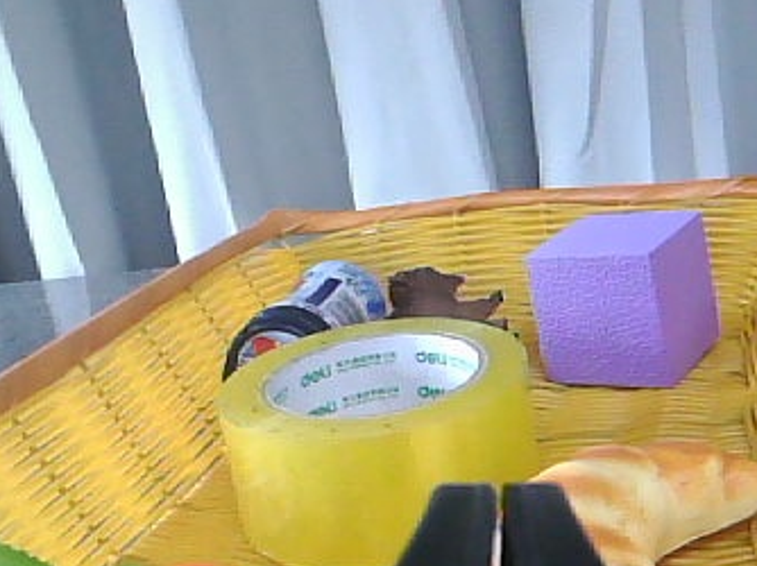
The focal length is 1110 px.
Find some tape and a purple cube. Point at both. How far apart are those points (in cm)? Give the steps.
Tape: pixel (345, 422), depth ≈ 35.7 cm
Purple cube: pixel (626, 309), depth ≈ 46.1 cm
Gap in the image plane ≈ 10.8 cm
Depth gap = 46.1 - 35.7 = 10.4 cm
Total distance = √(gap in the image plane² + depth gap²) = √(10.8² + 10.4²) = 15.0 cm
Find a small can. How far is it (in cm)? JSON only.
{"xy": [338, 295], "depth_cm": 50.8}
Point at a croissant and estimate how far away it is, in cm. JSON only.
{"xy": [651, 499], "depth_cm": 32.5}
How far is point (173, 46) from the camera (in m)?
0.759
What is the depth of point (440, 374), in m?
0.433
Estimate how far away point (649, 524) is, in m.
0.316
